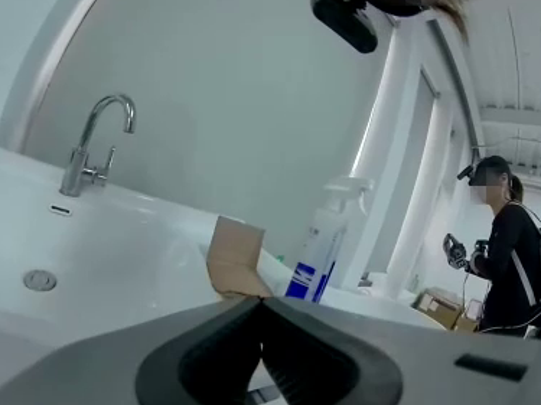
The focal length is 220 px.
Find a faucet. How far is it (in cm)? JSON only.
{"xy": [71, 183], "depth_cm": 41.7}
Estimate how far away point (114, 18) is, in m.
0.536
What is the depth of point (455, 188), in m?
2.157
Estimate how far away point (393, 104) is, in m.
1.233
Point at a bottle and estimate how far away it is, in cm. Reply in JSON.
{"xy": [331, 219], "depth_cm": 33.7}
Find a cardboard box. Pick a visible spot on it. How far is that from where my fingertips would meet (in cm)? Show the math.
Where the fingertips would meet: pixel (274, 295), depth ≈ 11.0 cm
Cardboard box: pixel (235, 247), depth ≈ 46.4 cm
Ahead = object depth − fingertip depth = 46.4 − 11.0 = 35.4 cm
Right of the fingertips ≈ -6.0 cm
Down from the fingertips ≈ 5.9 cm
Distance = √(ahead² + right² + down²) = √(35.4² + (-6.0)² + 5.9²) = 36.4 cm
